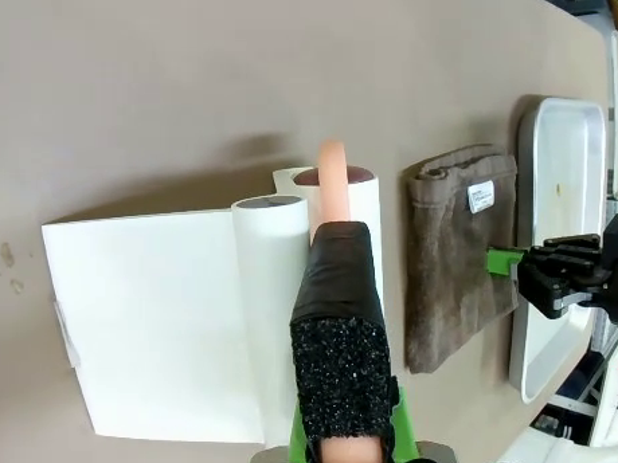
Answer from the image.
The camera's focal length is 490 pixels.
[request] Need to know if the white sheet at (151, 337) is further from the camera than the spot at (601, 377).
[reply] No.
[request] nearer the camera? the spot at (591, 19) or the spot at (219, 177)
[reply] spot at (219, 177)
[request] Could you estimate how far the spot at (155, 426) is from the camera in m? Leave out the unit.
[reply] 0.199
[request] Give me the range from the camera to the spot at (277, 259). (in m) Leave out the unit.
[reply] 0.158
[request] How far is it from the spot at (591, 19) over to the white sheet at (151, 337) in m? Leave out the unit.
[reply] 3.524
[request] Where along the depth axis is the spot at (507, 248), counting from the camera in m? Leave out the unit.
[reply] 0.419
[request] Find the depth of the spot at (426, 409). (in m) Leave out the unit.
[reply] 0.413
